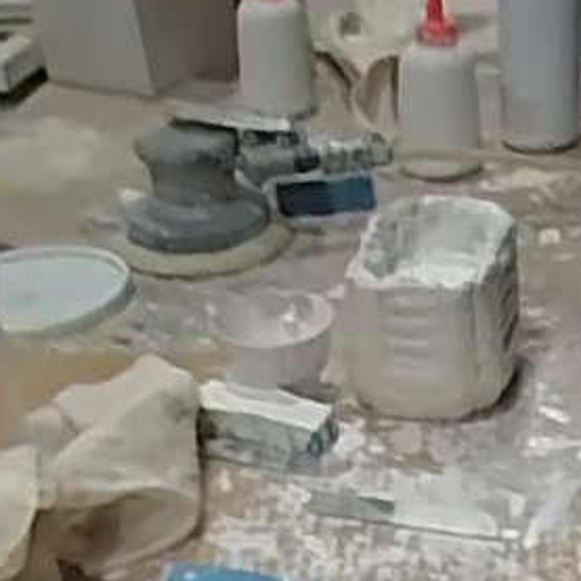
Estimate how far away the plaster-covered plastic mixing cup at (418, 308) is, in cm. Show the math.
Edge pixels: (429, 194), (429, 420)
Physical size ≈ 12.1 cm
Apparent size = 420 - 194 = 226 px
Focal length ≈ 1330 px
Depth = focal length · physical size / apparent size = 1330 · 12.1 / 226 = 71.2 cm
